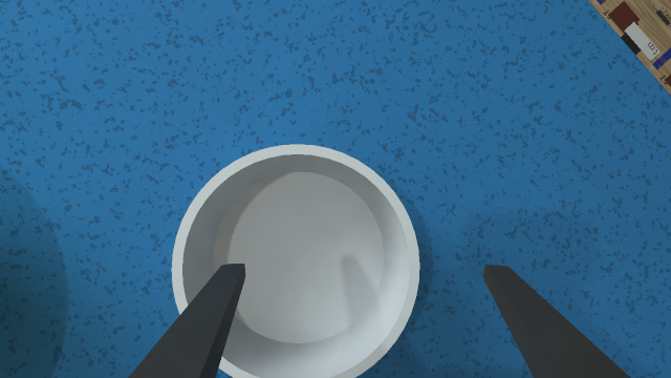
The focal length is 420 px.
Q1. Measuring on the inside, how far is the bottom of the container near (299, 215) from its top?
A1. ~0.046 m

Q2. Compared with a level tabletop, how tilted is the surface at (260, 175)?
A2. ~81°

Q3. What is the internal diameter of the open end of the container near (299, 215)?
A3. ~0.109 m

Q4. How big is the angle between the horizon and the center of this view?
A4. ~85°

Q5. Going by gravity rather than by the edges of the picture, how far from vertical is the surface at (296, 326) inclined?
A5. ~90°

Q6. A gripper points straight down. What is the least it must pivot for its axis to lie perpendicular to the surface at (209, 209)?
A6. ~86°

